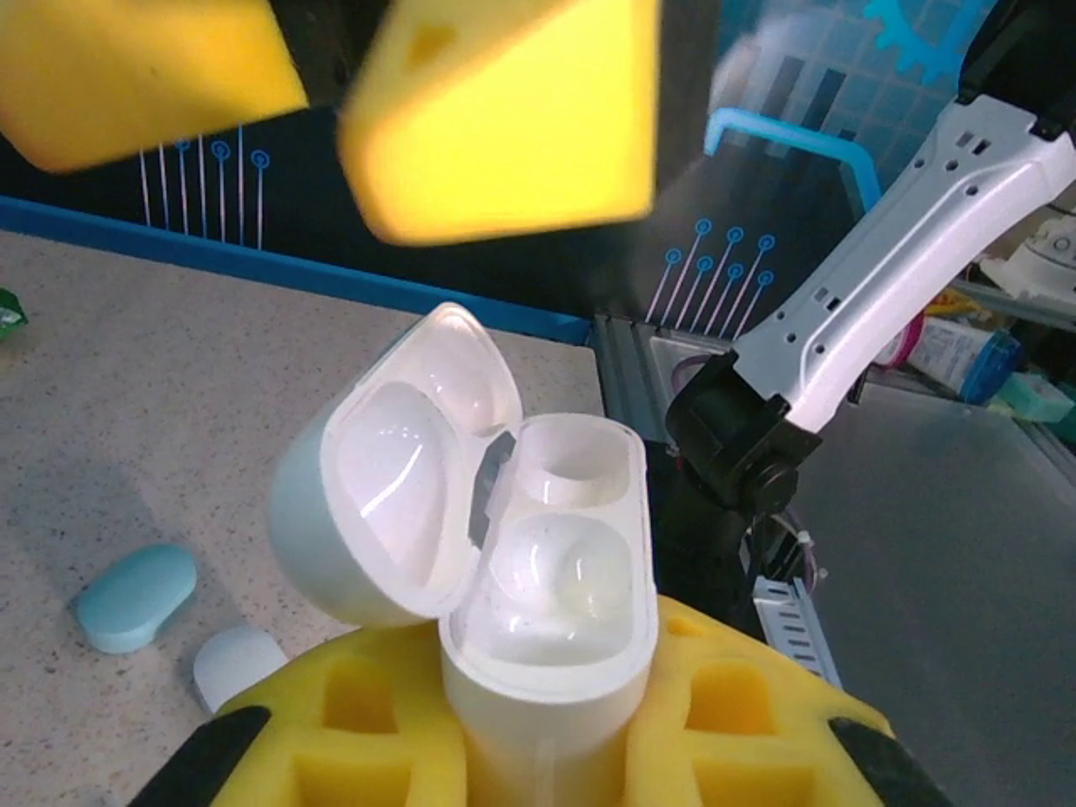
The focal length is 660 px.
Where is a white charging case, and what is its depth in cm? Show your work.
Pixel: (406, 522)
Endpoints: (344, 392), (644, 686)
Span in the image = sqrt((644 - 344)**2 + (686 - 392)**2) = 420 px
Actual span ~ 4.1 cm
Distance from the camera = focal length * actual span / span in the image = 660 * 4.1 / 420 = 6.4 cm
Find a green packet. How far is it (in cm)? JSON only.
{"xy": [12, 318], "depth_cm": 46.7}
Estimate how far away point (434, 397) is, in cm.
8.3
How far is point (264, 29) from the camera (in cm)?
12.3
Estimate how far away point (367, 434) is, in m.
0.07
